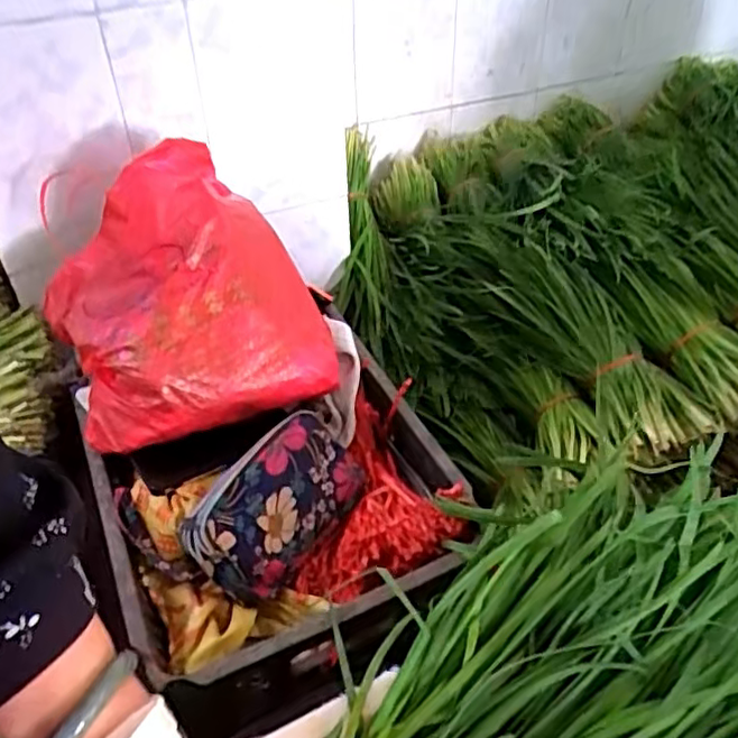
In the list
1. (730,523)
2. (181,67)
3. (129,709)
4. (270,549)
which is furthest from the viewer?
(181,67)

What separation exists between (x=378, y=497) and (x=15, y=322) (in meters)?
0.592

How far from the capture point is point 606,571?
0.483 m

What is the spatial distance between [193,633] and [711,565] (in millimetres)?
440

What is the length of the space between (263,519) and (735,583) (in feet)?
1.311

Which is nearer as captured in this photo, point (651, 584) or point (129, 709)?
point (129, 709)

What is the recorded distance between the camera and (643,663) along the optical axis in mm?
466

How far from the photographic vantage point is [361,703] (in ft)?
1.527

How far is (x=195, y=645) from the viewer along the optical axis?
24.95 inches

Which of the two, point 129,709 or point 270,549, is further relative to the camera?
point 270,549

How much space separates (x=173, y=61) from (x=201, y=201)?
22.1 cm

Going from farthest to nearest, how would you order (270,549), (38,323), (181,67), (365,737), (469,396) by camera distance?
(469,396) > (38,323) > (181,67) > (270,549) > (365,737)

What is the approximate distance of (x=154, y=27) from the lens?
79.4 cm

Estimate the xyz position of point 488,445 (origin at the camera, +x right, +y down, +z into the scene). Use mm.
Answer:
(171, 110, 1008)

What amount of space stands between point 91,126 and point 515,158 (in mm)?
836

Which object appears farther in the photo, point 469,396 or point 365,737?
point 469,396

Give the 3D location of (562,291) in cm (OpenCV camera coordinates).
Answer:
(29.1, -11.7, 105.8)

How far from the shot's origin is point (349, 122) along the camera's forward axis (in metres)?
1.194

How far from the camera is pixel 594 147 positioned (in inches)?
56.66

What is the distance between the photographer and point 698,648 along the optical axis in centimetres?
47.8

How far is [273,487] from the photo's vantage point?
2.250 feet

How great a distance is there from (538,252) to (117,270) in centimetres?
60.8

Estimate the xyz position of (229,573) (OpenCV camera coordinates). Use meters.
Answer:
(-0.127, 0.186, 0.639)
